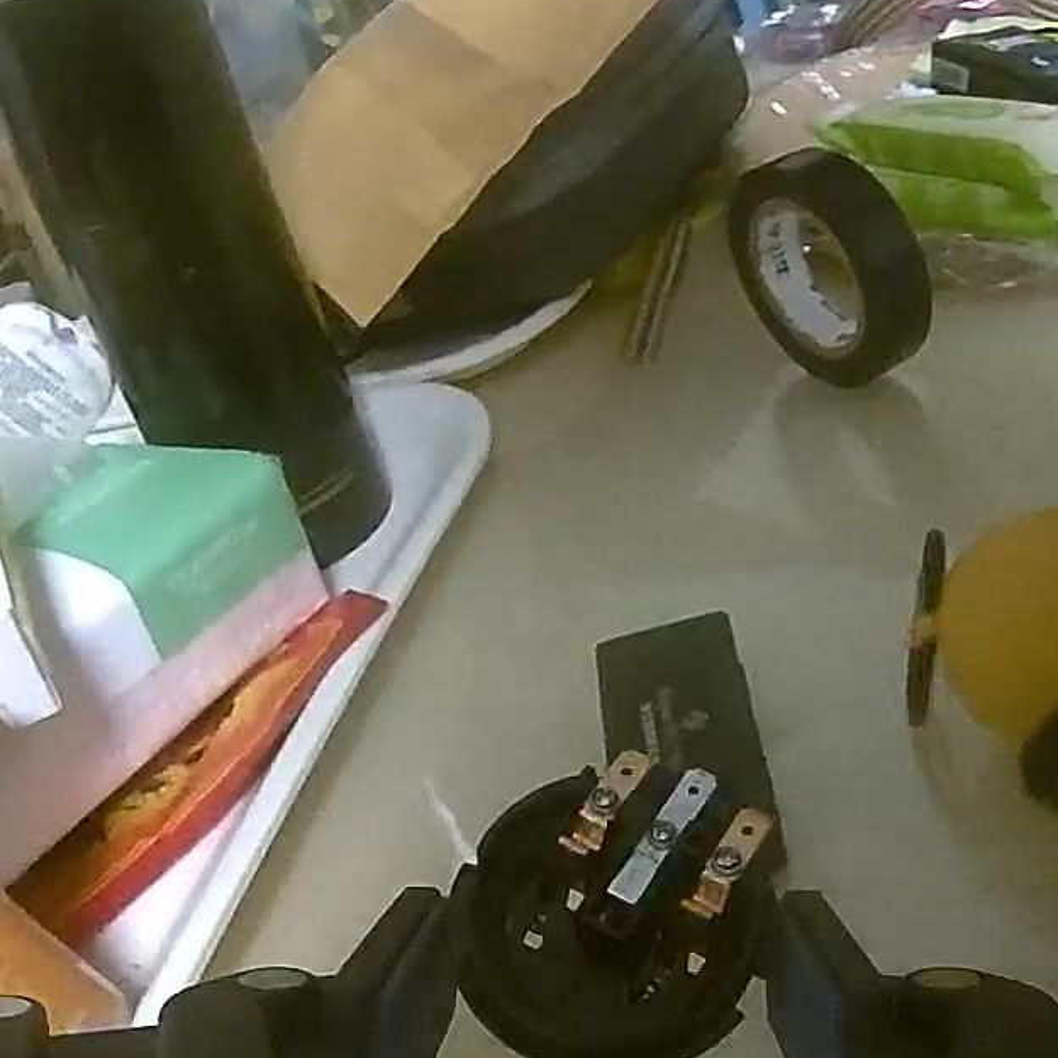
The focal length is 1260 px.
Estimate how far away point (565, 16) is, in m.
0.394
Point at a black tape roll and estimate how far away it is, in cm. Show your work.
Pixel: (826, 248)
Edge pixels: (764, 165), (896, 363)
Span in pixels = sqrt((896 - 764)^2 + (363 - 165)^2) = 238 px
Physical span ≈ 7.0 cm
Distance = focal length * physical span / span in pixels = 1260 * 7.0 / 238 = 37.1 cm
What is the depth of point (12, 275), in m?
0.777
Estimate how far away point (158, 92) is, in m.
0.293
